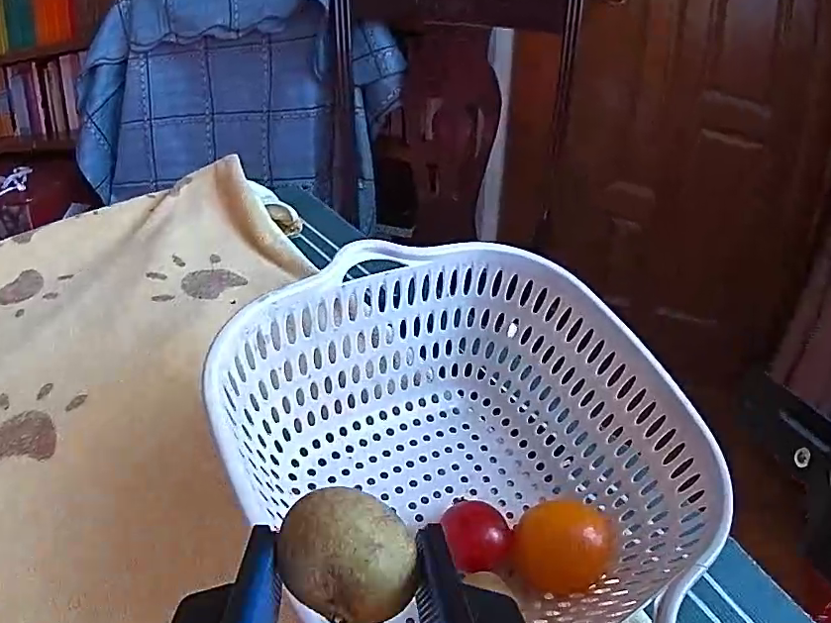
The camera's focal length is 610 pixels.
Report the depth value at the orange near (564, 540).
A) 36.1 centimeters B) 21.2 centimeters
B)
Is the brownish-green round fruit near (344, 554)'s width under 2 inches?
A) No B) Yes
B)
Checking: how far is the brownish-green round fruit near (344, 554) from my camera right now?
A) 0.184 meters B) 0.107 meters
B)
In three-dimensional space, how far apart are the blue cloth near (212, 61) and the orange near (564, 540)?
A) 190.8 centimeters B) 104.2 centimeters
B)
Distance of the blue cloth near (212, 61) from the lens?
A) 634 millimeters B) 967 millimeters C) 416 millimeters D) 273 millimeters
B)
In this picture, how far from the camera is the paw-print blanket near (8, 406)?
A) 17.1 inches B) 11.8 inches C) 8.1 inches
B)
